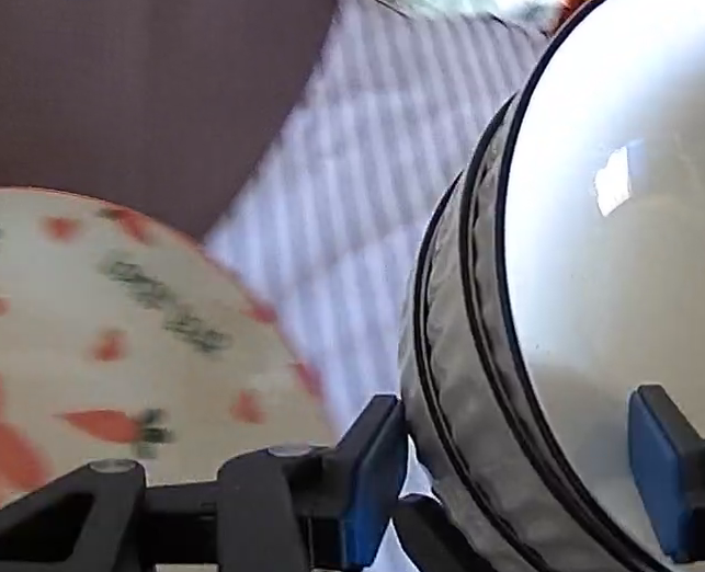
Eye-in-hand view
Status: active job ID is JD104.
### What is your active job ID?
It's JD104.

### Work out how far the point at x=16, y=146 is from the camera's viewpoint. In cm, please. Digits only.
32.5

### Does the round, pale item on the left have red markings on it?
Yes, it has red markings scattered over its surface.

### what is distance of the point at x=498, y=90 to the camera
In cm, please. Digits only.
42.7

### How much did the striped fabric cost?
I can't tell from the photo.

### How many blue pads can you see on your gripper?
I can see two blue pads on my gripper.

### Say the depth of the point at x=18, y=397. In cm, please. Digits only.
25.0

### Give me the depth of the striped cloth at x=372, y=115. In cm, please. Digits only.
39.0

